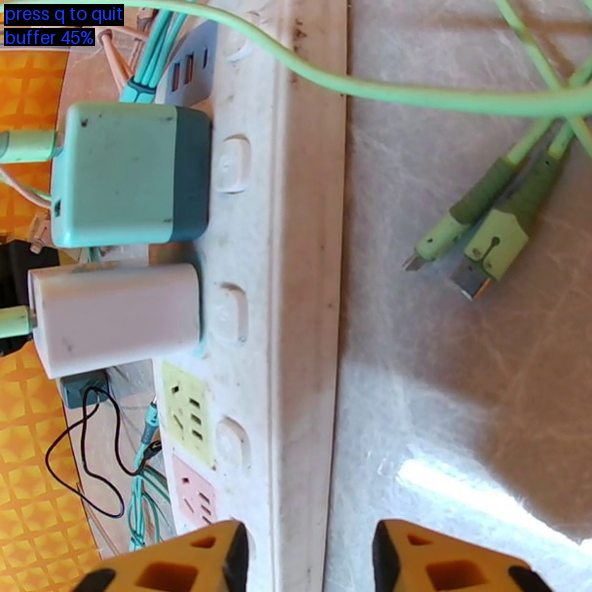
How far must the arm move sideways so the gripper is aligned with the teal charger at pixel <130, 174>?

2.0 inches left

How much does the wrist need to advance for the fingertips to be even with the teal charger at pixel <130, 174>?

1.8 inches

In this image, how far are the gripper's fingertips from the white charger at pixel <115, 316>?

3.0 inches

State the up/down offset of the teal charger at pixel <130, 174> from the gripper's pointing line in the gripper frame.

2.9 inches up

